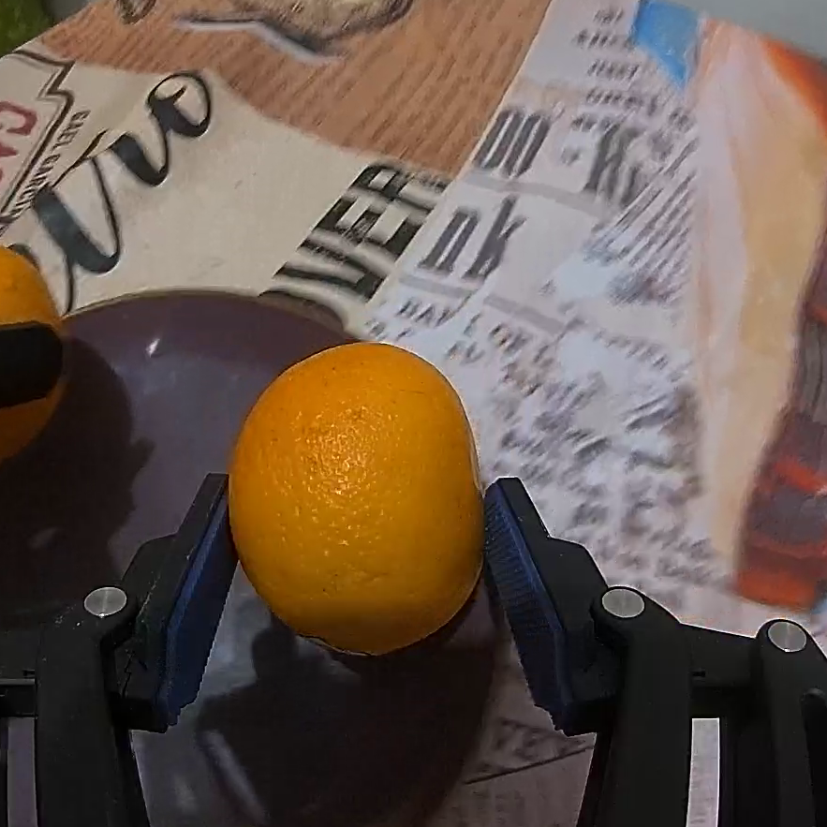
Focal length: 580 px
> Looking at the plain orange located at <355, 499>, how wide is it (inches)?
Approx. 1.9 in.
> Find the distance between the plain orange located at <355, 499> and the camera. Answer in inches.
Approx. 3.8 in.
